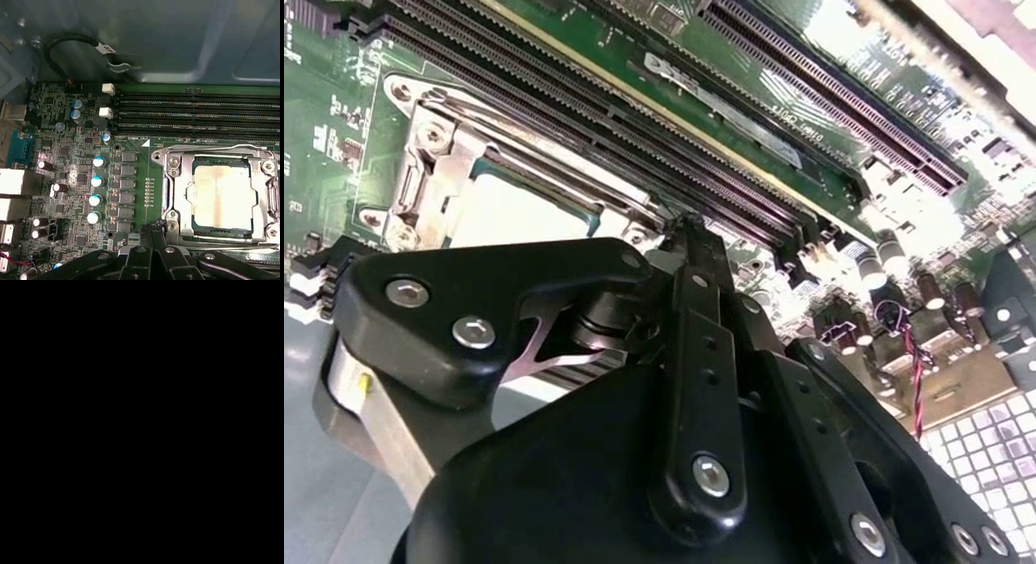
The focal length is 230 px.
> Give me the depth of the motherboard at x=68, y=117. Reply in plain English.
Relative to the camera, the motherboard at x=68, y=117 sits at a depth of 196 mm.
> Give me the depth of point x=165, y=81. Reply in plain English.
Relative to the camera, point x=165, y=81 sits at a depth of 199 mm.
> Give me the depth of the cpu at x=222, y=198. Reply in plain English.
Relative to the camera, the cpu at x=222, y=198 sits at a depth of 164 mm.
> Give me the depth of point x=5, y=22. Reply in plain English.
Relative to the camera, point x=5, y=22 sits at a depth of 127 mm.
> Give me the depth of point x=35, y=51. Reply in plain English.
Relative to the camera, point x=35, y=51 sits at a depth of 158 mm.
